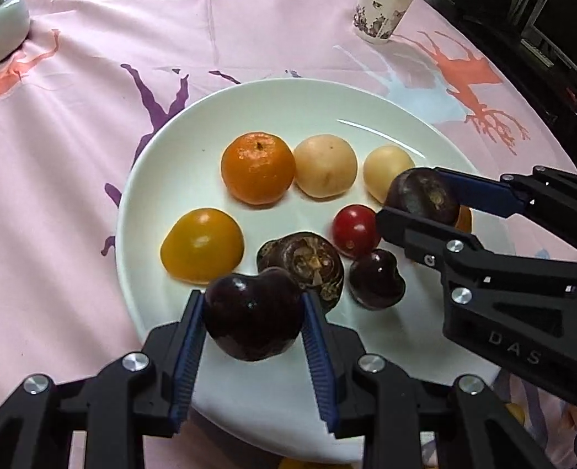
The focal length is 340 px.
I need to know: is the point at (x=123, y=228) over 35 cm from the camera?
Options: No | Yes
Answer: No
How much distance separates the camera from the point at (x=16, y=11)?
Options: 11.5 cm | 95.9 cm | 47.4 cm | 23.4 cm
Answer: 23.4 cm
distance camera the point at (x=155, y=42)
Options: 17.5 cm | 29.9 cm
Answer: 29.9 cm
